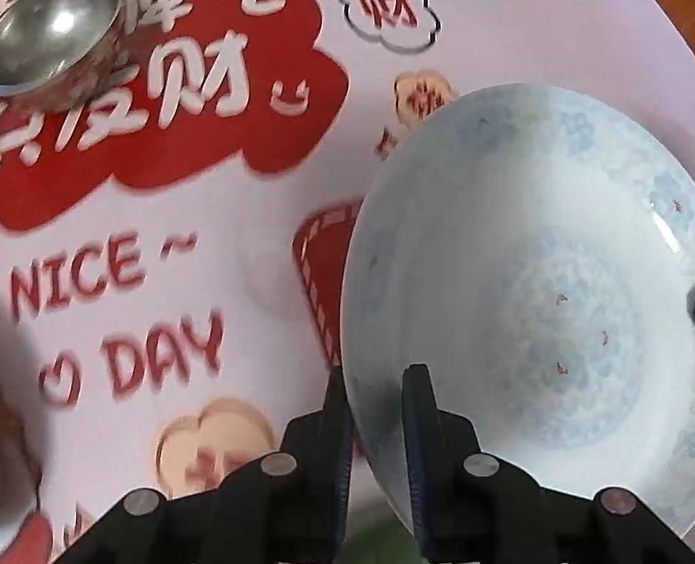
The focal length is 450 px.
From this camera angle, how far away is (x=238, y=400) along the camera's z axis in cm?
22.2

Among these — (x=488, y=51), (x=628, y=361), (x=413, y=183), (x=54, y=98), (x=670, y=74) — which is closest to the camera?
(x=413, y=183)

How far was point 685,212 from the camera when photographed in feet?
0.50

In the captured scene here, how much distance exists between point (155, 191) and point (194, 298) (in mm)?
70

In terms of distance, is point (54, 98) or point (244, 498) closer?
point (244, 498)

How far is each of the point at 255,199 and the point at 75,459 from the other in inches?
7.19

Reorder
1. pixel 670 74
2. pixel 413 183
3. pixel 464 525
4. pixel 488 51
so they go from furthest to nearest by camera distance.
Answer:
pixel 670 74 → pixel 488 51 → pixel 413 183 → pixel 464 525

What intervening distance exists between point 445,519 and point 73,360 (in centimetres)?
22.2

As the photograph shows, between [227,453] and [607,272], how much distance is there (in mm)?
199

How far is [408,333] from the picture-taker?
0.441ft

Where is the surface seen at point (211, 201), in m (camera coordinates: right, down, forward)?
(-0.079, -0.046, 0.247)

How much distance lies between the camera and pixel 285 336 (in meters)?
0.23

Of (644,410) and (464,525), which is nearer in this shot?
(464,525)

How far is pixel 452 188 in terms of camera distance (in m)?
0.14

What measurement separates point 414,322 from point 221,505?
0.08m

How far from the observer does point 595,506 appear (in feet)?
0.22

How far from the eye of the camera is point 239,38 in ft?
0.92

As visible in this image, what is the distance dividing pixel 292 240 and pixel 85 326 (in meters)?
0.13

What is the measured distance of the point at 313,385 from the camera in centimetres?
23.0

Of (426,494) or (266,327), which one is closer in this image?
(426,494)

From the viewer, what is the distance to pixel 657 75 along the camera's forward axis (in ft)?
1.14

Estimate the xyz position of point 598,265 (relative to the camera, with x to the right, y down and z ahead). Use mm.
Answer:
(100, -6, 158)

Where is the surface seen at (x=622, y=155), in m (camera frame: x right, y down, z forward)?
(0.114, -0.052, 0.155)
